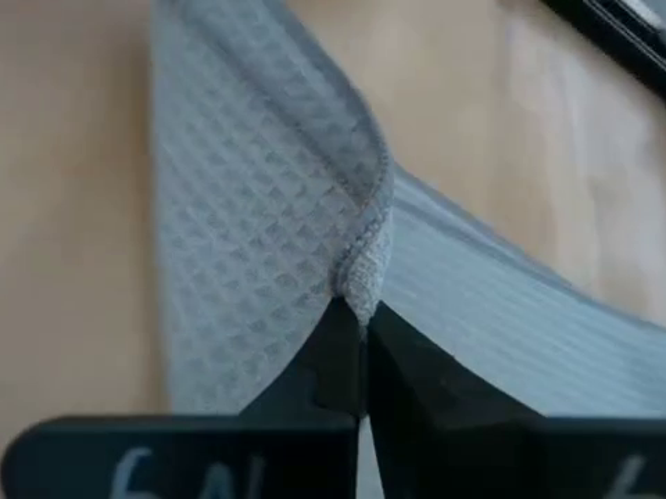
Query: In this picture, how far from the camera is the point at (418, 289)?
Result: 20.6 cm.
Query: camera to the point at (550, 395) longer than camera to the point at (665, 415)? Yes or no?
Result: No.
Query: What's the distance from my viewpoint to the point at (432, 394)?
Result: 6.4 cm.
Query: which is deeper the point at (568, 319) or the point at (81, 119)
Result: The point at (568, 319).
Query: I want to know how far the point at (251, 147) is from the camera.
Result: 16.5 cm.
